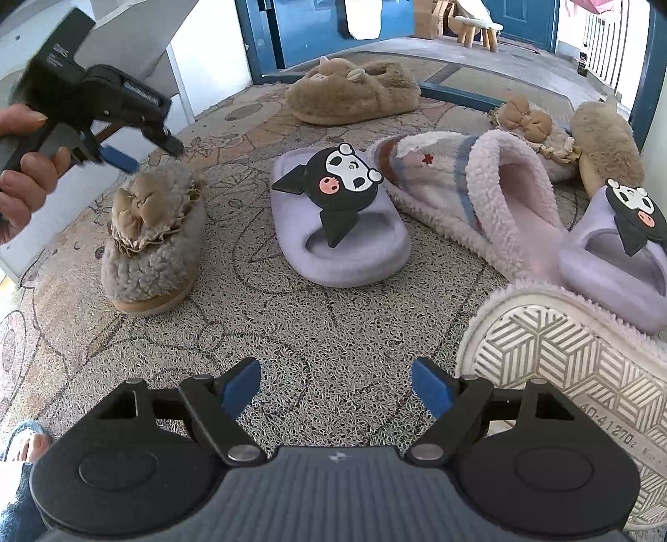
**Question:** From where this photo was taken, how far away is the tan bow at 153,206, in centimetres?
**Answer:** About 22.3cm

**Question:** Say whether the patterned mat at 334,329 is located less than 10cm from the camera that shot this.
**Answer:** No

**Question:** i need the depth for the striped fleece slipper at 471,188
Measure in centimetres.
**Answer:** About 20.9cm

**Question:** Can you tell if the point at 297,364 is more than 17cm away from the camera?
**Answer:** Yes

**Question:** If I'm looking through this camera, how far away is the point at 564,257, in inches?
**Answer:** About 6.2in

